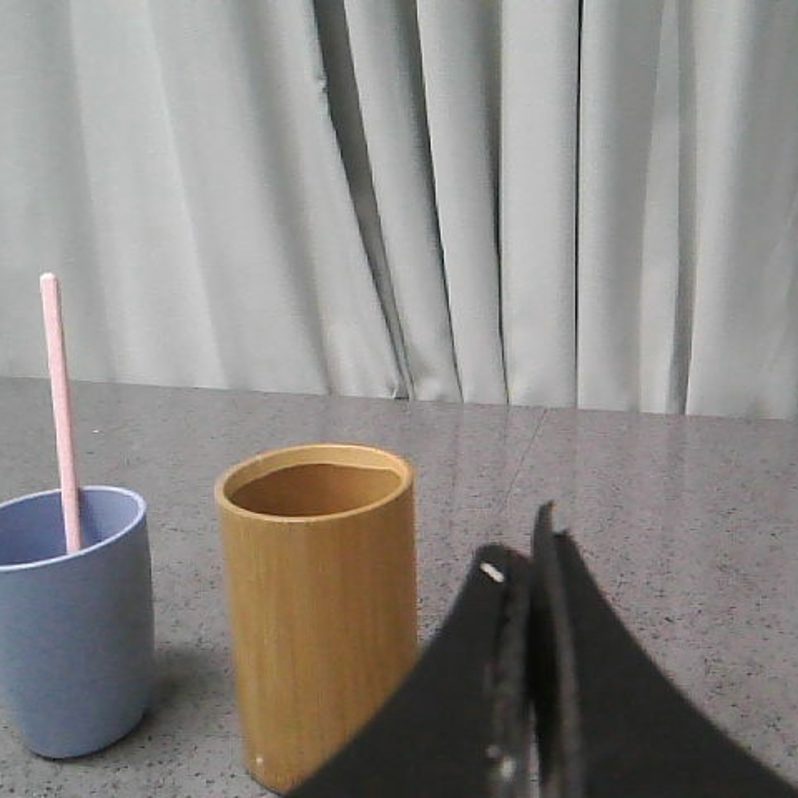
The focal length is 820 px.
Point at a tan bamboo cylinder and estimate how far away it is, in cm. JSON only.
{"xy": [323, 531], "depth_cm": 31.4}
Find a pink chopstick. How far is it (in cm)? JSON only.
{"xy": [49, 283], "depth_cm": 40.4}
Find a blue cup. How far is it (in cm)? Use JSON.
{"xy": [68, 615], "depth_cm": 34.6}
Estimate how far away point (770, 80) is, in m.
0.720
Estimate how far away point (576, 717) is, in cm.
7.2
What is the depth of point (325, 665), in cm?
33.0
